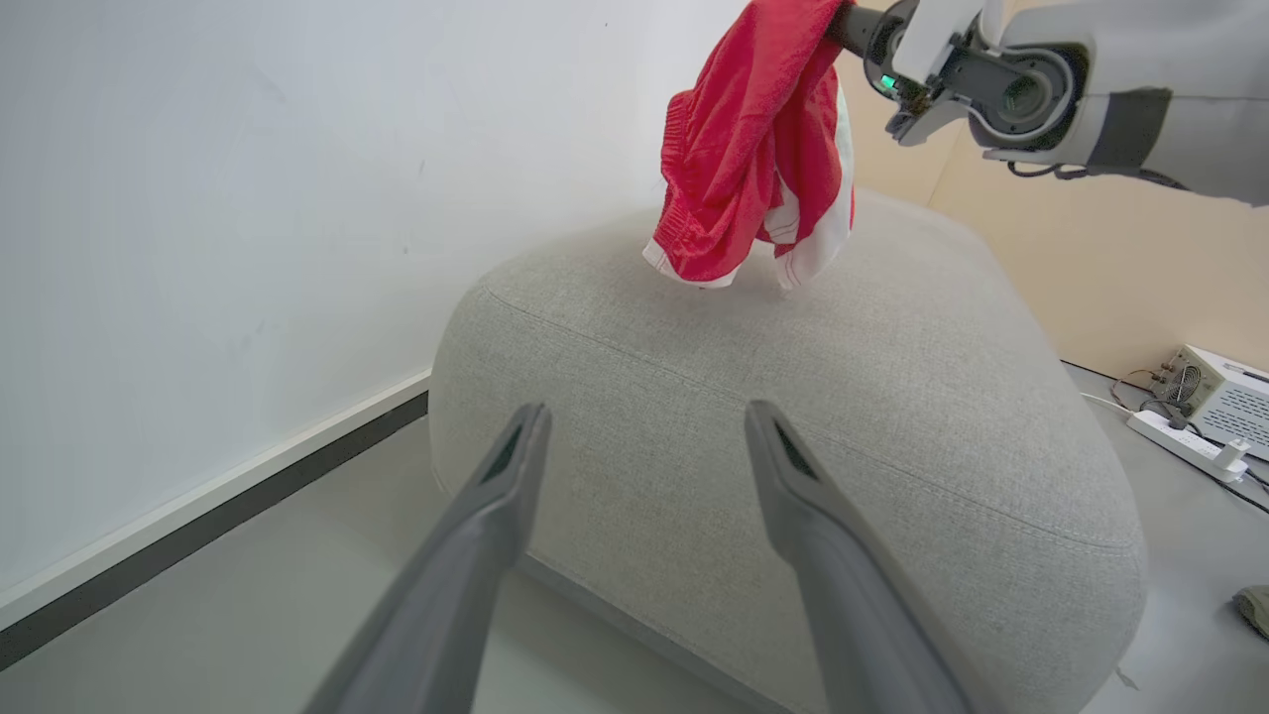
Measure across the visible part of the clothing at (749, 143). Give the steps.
True size ≈ 12.2 cm
Endpoints: (663, 143), (850, 143)
Size in pixels = 850 - 663 = 187 px
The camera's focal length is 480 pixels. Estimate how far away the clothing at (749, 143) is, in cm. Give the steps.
Distance = focal length · true size / size in pixels = 480 · 12.2 / 187 = 31.3 cm
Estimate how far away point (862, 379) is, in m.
0.333
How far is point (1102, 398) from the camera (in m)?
1.167
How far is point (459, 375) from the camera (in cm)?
40.1
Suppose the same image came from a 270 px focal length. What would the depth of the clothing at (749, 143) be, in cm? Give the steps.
Distance = focal length · true size / size in pixels = 270 · 12.2 / 187 = 17.6 cm
